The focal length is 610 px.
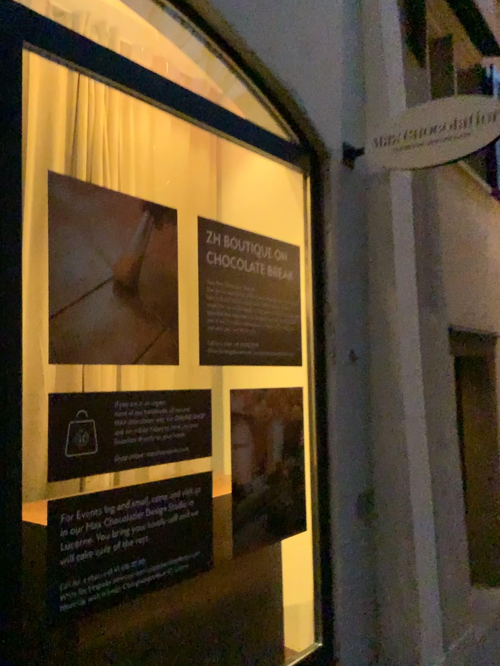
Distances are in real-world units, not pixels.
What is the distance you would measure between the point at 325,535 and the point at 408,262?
1.37 metres

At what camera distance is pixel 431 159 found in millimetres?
2600

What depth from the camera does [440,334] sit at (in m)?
3.25

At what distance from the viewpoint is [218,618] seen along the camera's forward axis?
2.16 meters

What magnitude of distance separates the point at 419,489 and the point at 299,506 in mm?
732

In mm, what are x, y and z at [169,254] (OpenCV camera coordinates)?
(-263, -259, 2008)

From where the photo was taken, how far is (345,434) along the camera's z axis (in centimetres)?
274

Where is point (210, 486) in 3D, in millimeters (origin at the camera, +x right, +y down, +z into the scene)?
(-137, 525, 2088)

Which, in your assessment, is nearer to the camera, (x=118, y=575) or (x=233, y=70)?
(x=118, y=575)

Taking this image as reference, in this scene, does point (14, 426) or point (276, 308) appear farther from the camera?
point (276, 308)

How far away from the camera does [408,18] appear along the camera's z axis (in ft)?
10.8

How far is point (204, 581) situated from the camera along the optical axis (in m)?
2.11

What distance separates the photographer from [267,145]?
2.48 meters

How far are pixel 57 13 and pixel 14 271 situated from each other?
143 cm

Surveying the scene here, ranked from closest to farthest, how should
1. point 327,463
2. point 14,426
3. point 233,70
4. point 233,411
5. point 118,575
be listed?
1. point 14,426
2. point 118,575
3. point 233,411
4. point 233,70
5. point 327,463

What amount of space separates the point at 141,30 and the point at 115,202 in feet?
3.57

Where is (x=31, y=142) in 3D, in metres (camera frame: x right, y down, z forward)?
(-0.78, -0.68, 2.18)

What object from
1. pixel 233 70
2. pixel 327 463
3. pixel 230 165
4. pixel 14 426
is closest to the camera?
pixel 14 426

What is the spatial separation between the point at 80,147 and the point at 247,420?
1.31 meters

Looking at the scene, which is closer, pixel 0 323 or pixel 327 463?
pixel 0 323

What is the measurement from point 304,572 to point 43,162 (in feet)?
6.79

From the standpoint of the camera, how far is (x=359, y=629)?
8.92 ft

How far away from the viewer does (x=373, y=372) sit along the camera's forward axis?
9.54 ft
